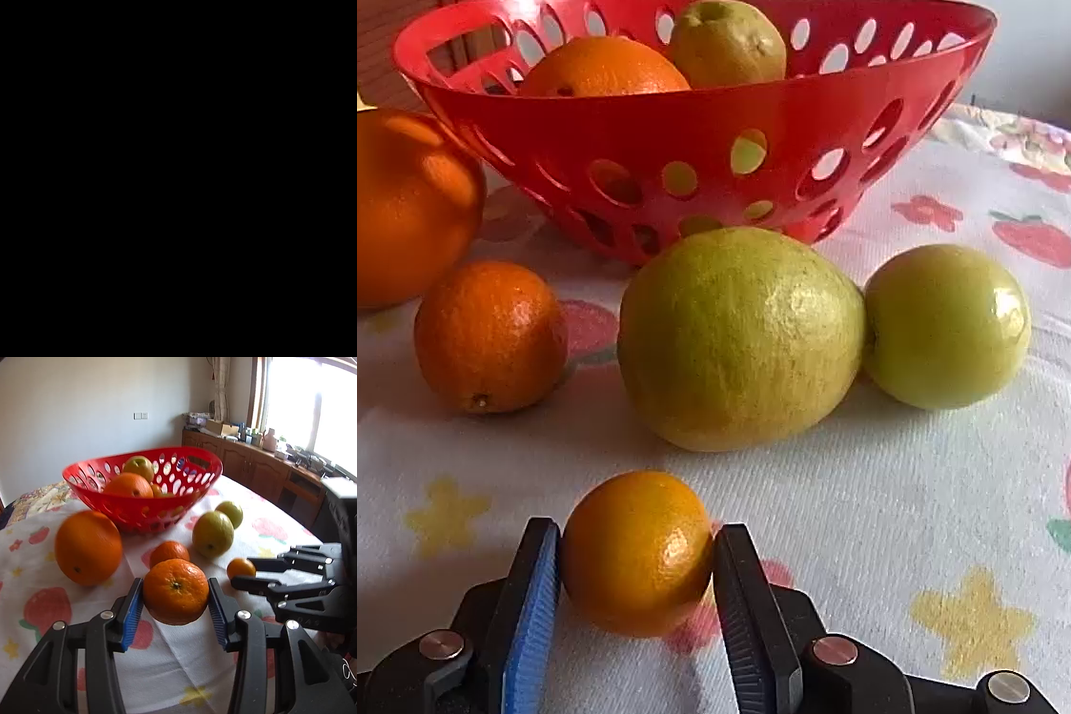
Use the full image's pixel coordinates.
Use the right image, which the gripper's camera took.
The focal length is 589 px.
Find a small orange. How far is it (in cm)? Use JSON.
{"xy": [637, 554], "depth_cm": 10.7}
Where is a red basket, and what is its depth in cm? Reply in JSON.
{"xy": [699, 153], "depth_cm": 14.9}
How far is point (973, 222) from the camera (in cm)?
24.4
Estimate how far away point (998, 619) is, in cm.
11.4
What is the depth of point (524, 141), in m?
0.159
